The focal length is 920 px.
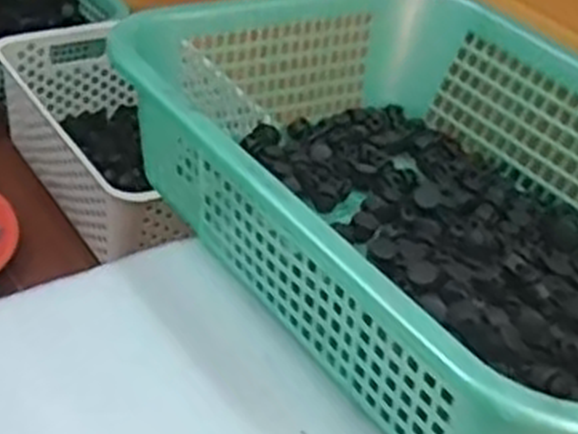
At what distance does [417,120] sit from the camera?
2.396 ft

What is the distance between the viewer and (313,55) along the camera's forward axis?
0.69 meters

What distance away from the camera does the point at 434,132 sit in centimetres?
71.8

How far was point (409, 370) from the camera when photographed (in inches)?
16.61

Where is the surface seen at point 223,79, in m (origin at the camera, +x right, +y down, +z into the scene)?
(-0.048, -0.094, 0.647)

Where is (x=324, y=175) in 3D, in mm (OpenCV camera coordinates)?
(20, -26, 631)

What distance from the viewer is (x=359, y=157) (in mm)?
661

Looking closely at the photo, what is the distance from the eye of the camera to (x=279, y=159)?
63.6 cm

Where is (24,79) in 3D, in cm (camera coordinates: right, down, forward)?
(-29.1, -15.0, 99.2)

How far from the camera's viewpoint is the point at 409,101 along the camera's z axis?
737mm

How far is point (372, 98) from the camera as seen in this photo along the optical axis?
29.13 inches

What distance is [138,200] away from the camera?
31.13 inches
